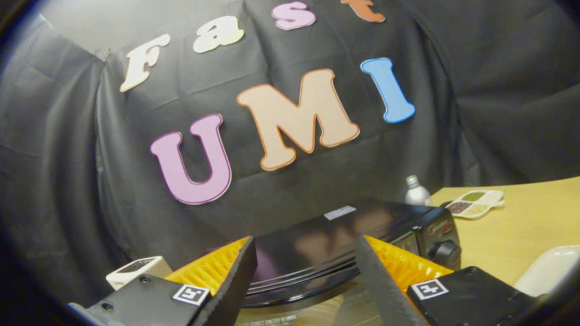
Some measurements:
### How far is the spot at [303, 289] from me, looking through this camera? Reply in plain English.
15.2 cm from the camera.

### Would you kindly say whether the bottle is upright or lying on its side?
Upright

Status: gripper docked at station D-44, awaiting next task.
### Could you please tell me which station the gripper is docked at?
D-44

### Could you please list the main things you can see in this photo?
There are colourful letters on a black curtain, a black appliance with a knob, a bottle, a white divided dish, a table and two gripper fingers.

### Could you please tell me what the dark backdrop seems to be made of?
Fabric

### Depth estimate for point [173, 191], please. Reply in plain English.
About 63.6 cm from the camera.

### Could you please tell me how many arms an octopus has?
Eight

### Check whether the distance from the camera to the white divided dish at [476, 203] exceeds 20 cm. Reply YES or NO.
YES.

